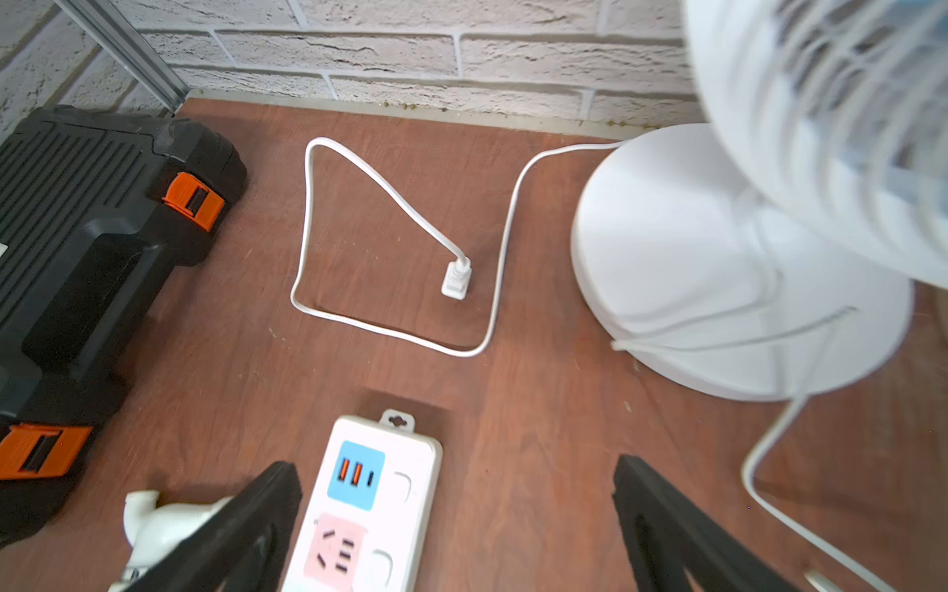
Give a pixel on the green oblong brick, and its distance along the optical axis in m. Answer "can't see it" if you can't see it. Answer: can't see it
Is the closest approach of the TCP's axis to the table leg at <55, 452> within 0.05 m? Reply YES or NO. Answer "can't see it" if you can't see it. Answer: can't see it
